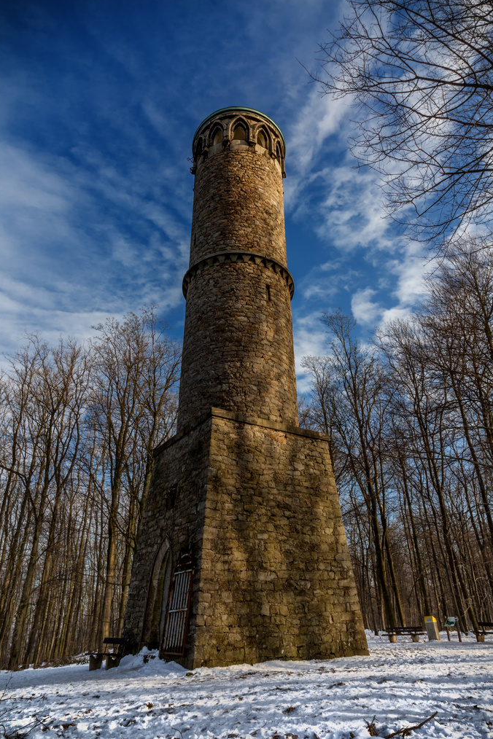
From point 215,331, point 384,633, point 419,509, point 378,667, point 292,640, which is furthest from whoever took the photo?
point 419,509

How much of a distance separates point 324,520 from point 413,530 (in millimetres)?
8748

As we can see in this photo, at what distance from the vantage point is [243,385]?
9.20 metres

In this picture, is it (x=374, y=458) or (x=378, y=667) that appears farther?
(x=374, y=458)

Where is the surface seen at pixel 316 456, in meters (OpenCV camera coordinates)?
(1.57, 1.96, 9.40)

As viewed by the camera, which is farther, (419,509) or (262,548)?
(419,509)

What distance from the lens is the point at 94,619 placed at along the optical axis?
1889 cm

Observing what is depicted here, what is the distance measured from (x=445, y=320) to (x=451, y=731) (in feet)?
23.1

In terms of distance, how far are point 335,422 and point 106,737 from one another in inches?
591

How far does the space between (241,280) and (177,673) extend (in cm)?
791

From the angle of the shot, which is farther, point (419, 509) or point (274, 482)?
point (419, 509)

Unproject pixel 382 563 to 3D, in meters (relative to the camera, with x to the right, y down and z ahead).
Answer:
(4.54, 6.47, 13.96)

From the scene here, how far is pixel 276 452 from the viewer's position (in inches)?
343

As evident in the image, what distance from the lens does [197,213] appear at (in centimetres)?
1197

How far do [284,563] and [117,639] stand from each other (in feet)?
12.0

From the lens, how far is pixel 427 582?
1242 inches

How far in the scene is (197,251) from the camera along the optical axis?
36.9 ft

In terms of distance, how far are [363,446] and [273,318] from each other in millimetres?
7500

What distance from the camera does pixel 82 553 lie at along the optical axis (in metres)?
19.7

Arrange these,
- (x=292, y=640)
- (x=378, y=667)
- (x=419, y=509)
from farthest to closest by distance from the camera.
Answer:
(x=419, y=509) → (x=292, y=640) → (x=378, y=667)

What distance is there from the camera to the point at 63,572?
1740cm

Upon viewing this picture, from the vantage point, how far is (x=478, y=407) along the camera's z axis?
7.89 m

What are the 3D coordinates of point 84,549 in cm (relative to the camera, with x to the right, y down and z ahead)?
(-786, 877, 2034)
